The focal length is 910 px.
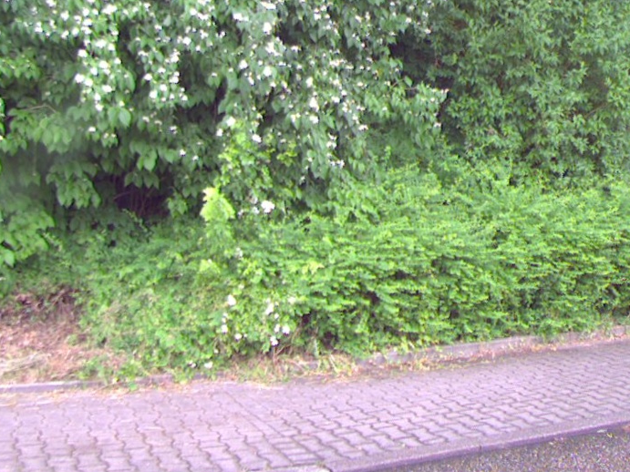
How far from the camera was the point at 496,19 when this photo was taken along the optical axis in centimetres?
885

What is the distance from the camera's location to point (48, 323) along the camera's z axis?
272 inches

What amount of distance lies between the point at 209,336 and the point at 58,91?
2.09 m

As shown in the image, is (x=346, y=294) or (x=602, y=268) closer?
(x=346, y=294)

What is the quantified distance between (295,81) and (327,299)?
1.81 meters

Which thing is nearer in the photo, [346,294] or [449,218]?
[346,294]

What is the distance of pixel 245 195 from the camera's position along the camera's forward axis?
762 centimetres

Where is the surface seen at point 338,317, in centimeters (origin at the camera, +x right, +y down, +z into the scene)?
(18, 61, 705)

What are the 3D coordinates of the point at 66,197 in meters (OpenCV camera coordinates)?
(-1.92, -0.29, 6.98)

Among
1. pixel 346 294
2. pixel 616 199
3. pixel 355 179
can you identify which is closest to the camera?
pixel 346 294

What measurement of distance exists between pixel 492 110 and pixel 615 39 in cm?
138

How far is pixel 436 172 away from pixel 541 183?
1144 millimetres

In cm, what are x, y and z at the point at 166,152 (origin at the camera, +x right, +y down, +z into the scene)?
(-114, -62, 694)

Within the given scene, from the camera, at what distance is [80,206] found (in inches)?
299

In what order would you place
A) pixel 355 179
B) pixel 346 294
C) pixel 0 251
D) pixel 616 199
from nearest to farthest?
pixel 0 251, pixel 346 294, pixel 355 179, pixel 616 199

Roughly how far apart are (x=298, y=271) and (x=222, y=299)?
0.61 m

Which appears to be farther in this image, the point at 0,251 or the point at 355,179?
the point at 355,179

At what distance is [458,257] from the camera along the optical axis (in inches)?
299

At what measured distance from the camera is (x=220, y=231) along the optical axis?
6.76 m

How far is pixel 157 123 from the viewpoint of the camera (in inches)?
270

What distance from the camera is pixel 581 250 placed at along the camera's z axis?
8212mm

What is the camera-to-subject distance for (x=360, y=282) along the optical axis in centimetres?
739

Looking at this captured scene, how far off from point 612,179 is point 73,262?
5381 millimetres
